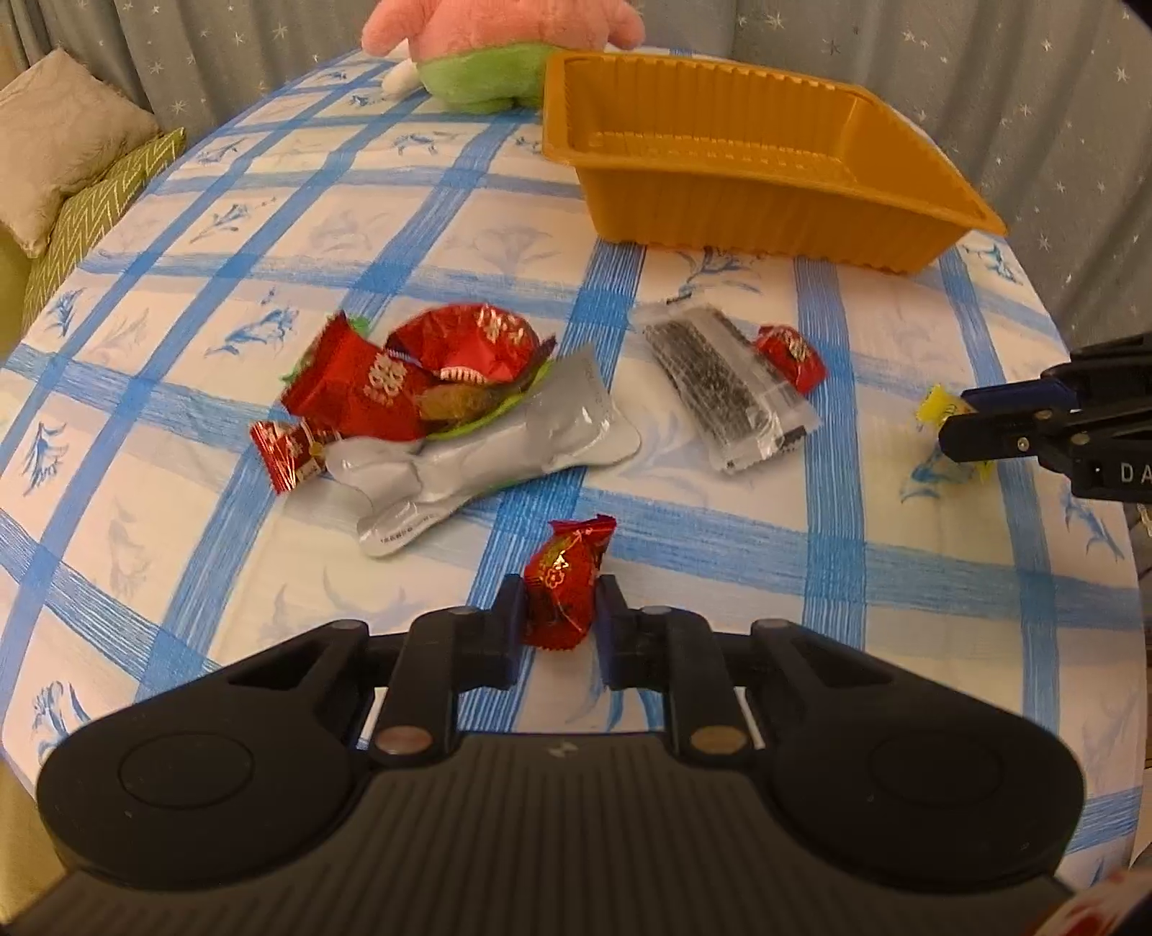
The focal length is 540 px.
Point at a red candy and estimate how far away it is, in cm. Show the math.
Location: (477, 343)
Endpoints: (387, 343), (538, 343)
Apparent size = 538 - 387 = 151 px
Real size: about 5.8 cm
Depth = focal length * real size / apparent size = 540 * 5.8 / 151 = 20.7 cm
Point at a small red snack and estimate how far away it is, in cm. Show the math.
Location: (561, 570)
Endpoints: (544, 649), (576, 521)
Apparent size = sqrt((576 - 544)^2 + (649 - 521)^2) = 132 px
Real size: about 3.9 cm
Depth = focal length * real size / apparent size = 540 * 3.9 / 132 = 16.0 cm
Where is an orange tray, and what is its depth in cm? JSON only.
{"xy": [806, 199], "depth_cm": 23.4}
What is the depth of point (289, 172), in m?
0.354
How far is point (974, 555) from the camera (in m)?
0.183
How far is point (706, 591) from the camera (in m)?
0.182
